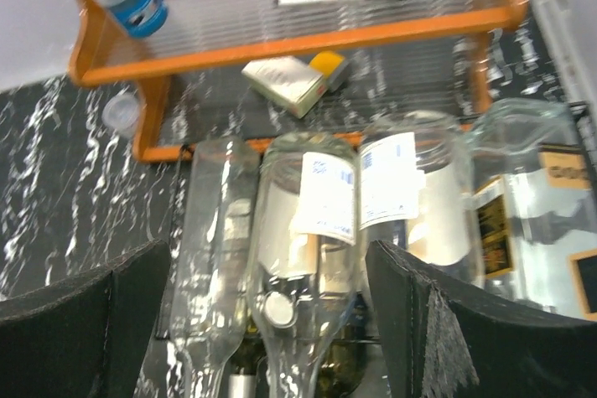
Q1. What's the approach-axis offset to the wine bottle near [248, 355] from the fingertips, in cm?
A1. 4.0 cm

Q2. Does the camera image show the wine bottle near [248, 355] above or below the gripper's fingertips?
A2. below

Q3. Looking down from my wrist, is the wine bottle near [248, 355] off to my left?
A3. yes

